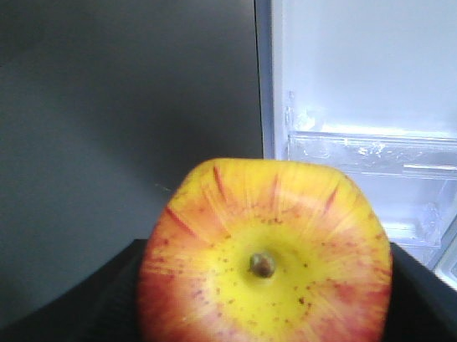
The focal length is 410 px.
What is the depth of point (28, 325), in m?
0.075
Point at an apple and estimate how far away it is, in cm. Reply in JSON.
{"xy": [266, 268], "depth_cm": 9.4}
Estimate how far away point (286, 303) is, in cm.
9.2
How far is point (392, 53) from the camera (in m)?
0.531
